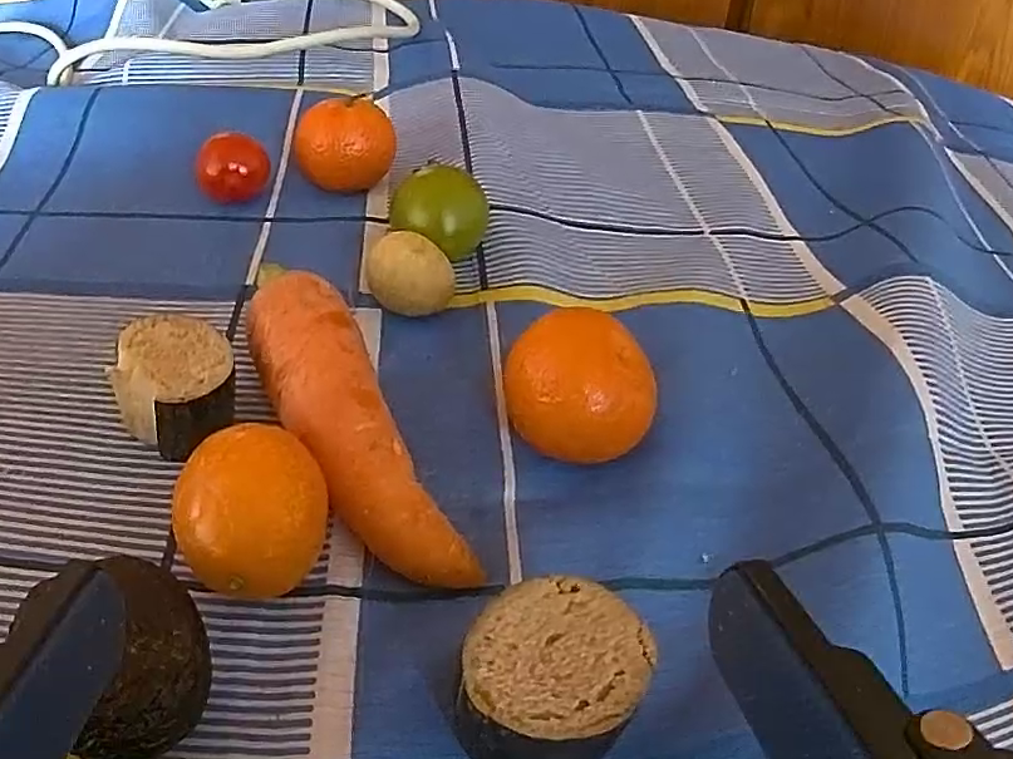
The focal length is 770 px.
From the image, the width of the pale yellow fruit at x=407, y=267 is estimated at 0.026 m.
Given the carrot and the green fruit at x=442, y=200, the farther one from the lens is the green fruit.
In the real scene, the pale yellow fruit at x=407, y=267 and the red tomato at x=232, y=166 are separated by 0.090 m, point to point.
Going straight from the blue checked cloth at x=950, y=369 to the carrot at x=309, y=353 covers 0.208 m.
